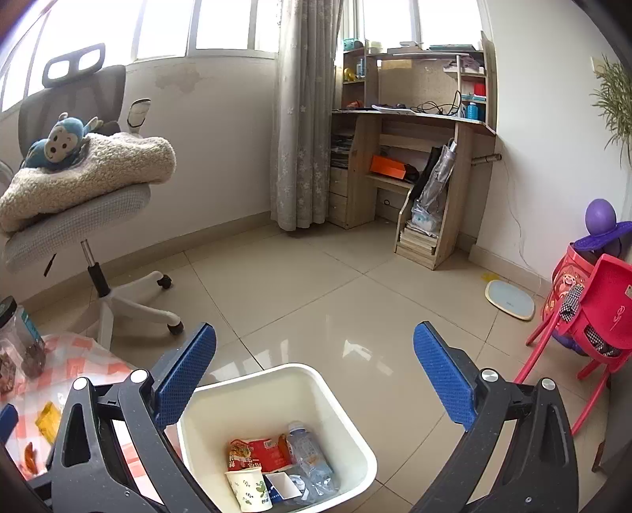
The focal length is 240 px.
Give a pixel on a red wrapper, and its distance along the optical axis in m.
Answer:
[257, 453], 0.367 m

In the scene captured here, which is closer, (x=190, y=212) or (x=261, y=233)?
(x=190, y=212)

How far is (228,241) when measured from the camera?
4.347 feet

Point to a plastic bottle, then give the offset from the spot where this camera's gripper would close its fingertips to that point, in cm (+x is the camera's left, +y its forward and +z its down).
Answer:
(308, 453), offset (1.6, 24.9, 36.1)

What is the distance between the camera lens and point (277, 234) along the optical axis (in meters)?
1.390

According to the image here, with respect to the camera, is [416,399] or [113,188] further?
[416,399]

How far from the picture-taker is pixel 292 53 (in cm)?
86.9

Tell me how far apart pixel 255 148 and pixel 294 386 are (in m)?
1.298

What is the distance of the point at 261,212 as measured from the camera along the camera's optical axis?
147.3cm

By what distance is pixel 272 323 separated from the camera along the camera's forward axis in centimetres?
79.0

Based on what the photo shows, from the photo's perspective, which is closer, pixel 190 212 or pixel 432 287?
pixel 432 287

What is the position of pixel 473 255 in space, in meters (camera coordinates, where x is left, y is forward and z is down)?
(-0.854, 1.127, -0.012)

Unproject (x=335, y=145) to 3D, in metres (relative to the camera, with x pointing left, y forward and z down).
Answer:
(-0.116, 1.319, -0.658)

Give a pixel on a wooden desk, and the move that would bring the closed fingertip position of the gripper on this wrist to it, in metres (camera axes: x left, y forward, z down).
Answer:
(415, 157), offset (-0.583, 1.138, -0.630)

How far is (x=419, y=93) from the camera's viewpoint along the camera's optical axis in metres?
1.129

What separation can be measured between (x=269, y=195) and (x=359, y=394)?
1245 mm

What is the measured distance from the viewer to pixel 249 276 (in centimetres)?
103.2

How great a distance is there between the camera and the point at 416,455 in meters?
0.393

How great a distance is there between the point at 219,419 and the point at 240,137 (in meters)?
1.313

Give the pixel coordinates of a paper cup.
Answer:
[248,487]

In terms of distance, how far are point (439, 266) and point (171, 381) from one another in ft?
4.048
